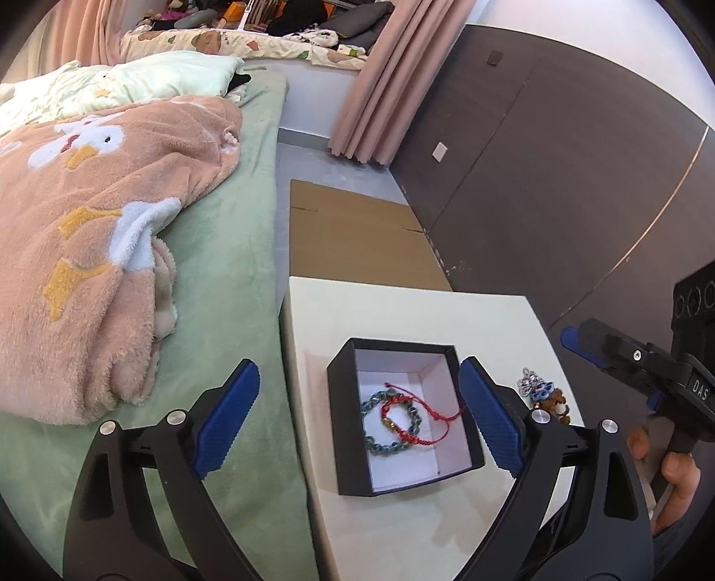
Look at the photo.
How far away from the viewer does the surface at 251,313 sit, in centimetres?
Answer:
26 cm
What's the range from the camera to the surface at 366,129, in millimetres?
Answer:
1437 mm
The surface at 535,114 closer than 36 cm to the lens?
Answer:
No
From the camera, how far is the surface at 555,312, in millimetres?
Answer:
709 mm
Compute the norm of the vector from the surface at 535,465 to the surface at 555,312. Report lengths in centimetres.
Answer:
88 cm
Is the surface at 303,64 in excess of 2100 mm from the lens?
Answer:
No
